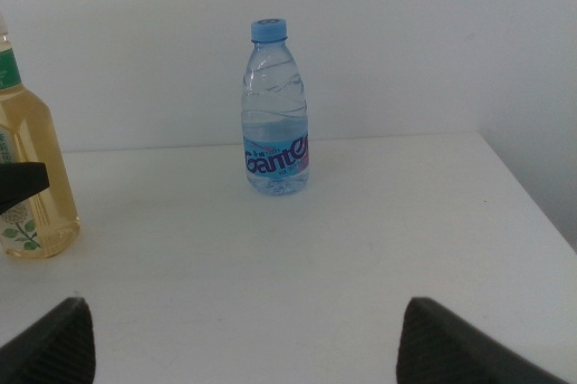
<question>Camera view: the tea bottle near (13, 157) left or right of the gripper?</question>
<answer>Left, that's it.</answer>
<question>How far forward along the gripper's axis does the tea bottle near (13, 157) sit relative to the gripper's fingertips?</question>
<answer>Close to 0.285 meters.</answer>
